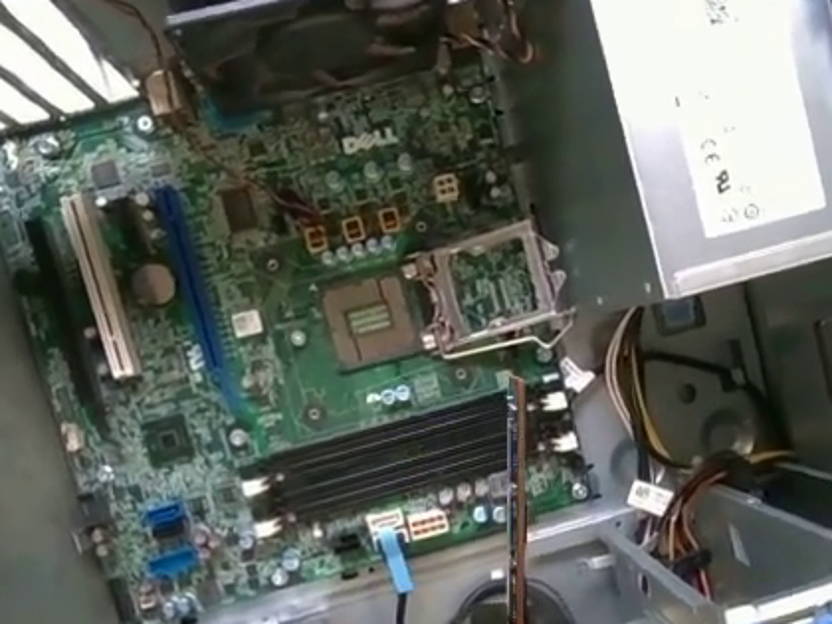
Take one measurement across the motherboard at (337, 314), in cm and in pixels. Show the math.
Physical size ≈ 24.8 cm
Endpoints: (50, 392), (553, 257)
Size in pixels = √((553 - 50)² + (392 - 257)²) = 521 px
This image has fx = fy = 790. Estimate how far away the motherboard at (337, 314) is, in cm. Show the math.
Distance = focal length × physical size / size in pixels = 790 × 24.8 / 521 = 37.6 cm
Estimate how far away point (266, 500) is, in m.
0.38
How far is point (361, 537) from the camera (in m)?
0.39
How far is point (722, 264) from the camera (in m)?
0.25
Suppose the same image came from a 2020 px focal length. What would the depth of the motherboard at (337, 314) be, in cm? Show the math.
Distance = focal length × physical size / size in pixels = 2020 × 24.8 / 521 = 96.2 cm
